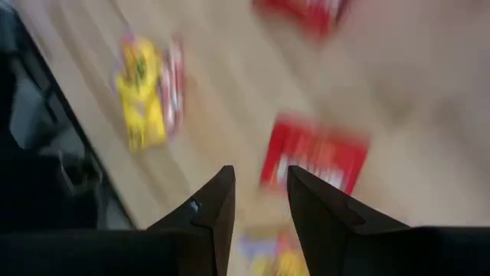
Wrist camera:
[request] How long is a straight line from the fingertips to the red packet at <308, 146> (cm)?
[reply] 12.3
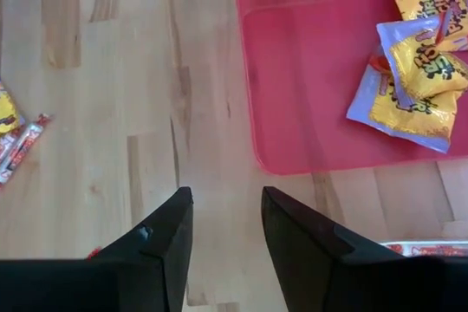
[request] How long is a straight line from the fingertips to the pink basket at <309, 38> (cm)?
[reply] 22.9
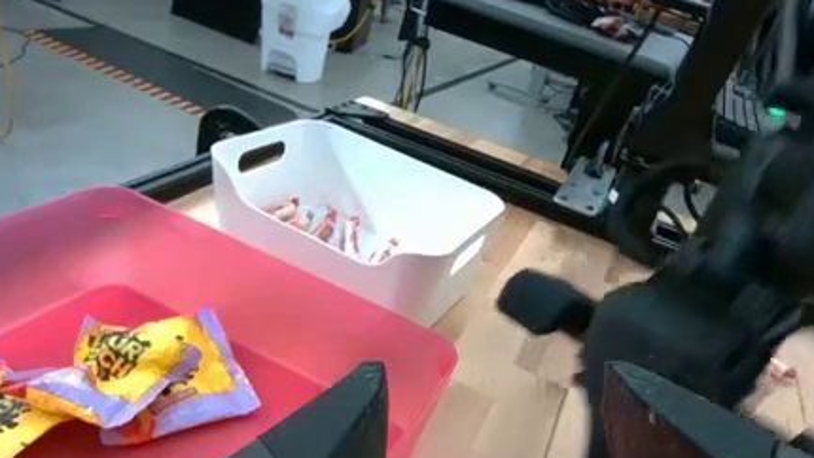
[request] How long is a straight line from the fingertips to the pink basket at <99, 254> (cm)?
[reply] 36.9
